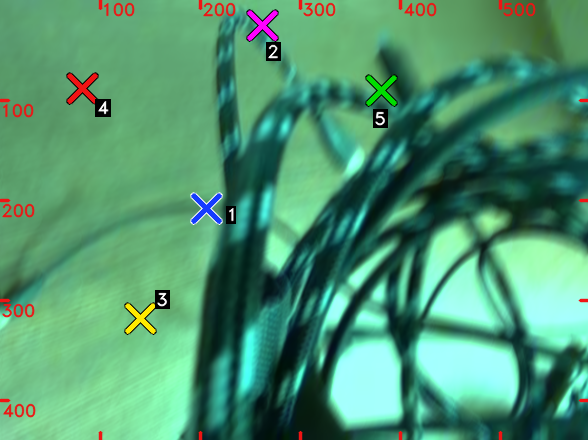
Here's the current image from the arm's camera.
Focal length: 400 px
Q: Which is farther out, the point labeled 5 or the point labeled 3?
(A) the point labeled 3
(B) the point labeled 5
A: (B) the point labeled 5
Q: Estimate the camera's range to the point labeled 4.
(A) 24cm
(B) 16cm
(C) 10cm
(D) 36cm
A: (A) 24cm
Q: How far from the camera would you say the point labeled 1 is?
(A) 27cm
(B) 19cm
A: (A) 27cm
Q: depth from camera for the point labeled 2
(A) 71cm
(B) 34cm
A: (B) 34cm
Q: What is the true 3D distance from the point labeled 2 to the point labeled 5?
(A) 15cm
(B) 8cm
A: (A) 15cm
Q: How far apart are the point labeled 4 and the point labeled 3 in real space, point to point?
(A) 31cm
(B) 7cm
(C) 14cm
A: (C) 14cm
